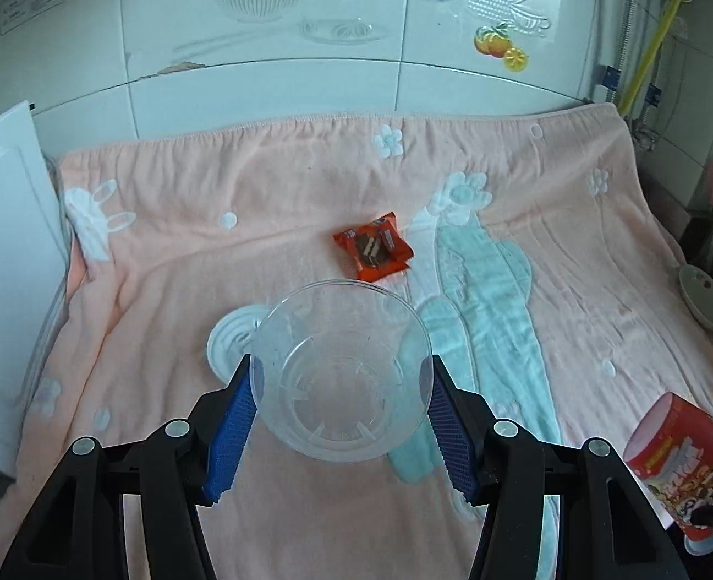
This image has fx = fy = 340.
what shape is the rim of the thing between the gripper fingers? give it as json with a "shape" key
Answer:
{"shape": "round"}
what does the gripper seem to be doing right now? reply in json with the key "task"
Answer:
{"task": "holding a clear plastic container"}
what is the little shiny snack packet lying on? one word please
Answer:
blanket
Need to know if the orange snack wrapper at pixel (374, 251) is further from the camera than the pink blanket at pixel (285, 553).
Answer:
Yes
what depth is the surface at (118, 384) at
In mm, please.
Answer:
253 mm
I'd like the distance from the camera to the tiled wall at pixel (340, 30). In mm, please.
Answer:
297 mm
